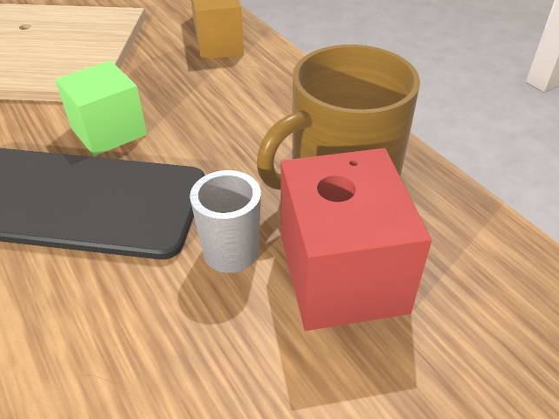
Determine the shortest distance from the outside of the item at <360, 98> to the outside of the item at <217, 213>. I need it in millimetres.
~14 millimeters.
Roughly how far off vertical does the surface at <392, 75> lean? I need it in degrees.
~0°.
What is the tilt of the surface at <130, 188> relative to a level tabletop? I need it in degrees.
~0°.
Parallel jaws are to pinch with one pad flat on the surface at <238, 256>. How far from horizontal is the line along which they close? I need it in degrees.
~3°.
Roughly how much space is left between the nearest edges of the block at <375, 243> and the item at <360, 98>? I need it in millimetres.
~14 millimeters.
